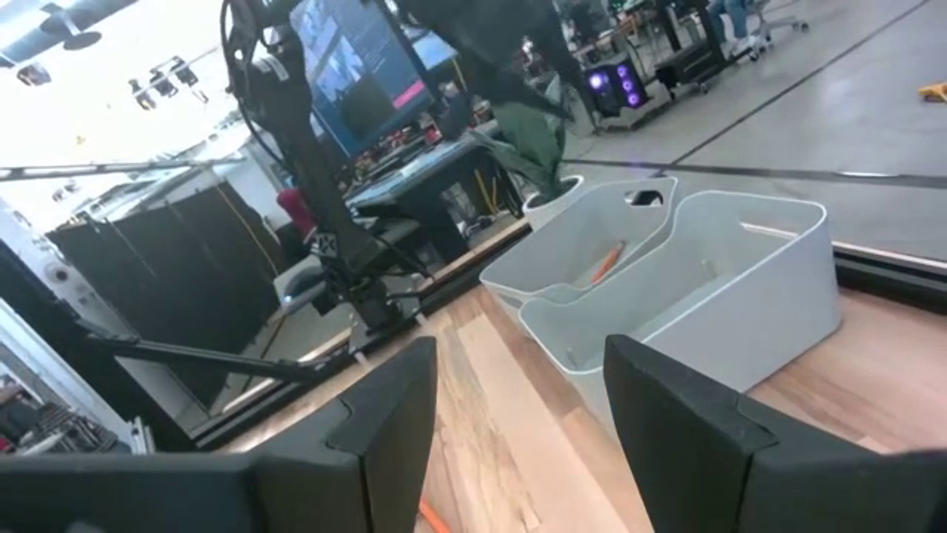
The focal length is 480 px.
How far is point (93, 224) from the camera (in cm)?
349.1
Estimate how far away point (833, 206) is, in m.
1.953
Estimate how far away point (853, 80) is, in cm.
284.2
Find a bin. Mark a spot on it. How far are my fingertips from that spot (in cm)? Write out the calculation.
Where the fingertips would meet: at (521, 351), depth ~ 10.9 cm
Bin: at (725, 298), depth ~ 28.3 cm
Forward = object depth - fingertip depth = 28.3 - 10.9 = 17.4 cm
Right of the fingertips ~ 13.8 cm
Down from the fingertips ~ -0.1 cm
Straight-line distance = sqrt(forward**2 + right**2 + down**2) = sqrt(17.4**2 + 13.8**2 + (-0.1)**2) = 22.2 cm
